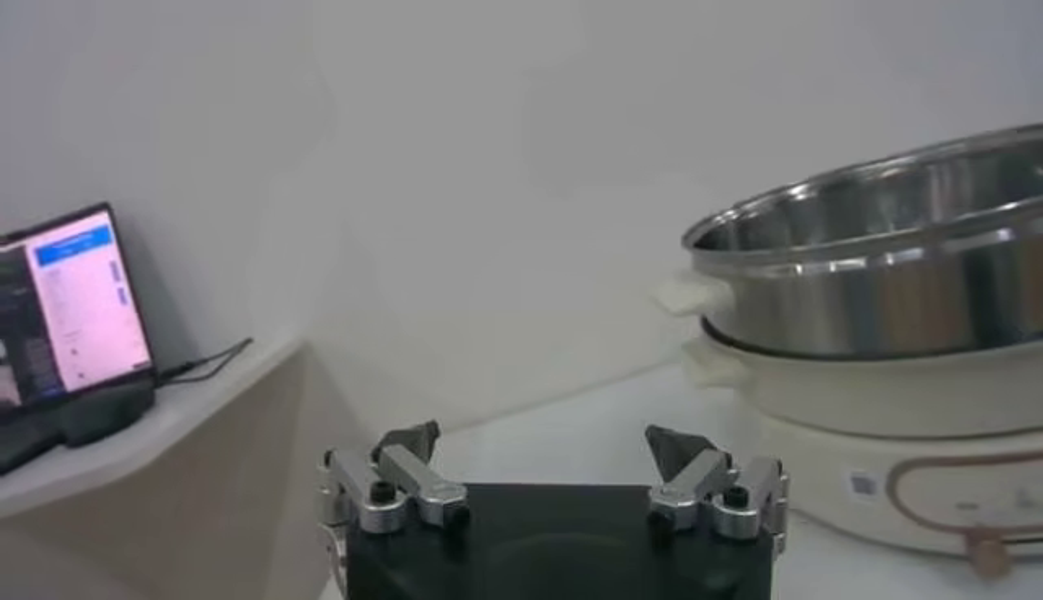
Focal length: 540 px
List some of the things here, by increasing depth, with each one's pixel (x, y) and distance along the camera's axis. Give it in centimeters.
stainless steel steamer pot: [936, 250], 27.7 cm
white electric cooker: [944, 454], 31.9 cm
laptop: [70, 322], 73.6 cm
black cable: [227, 356], 74.8 cm

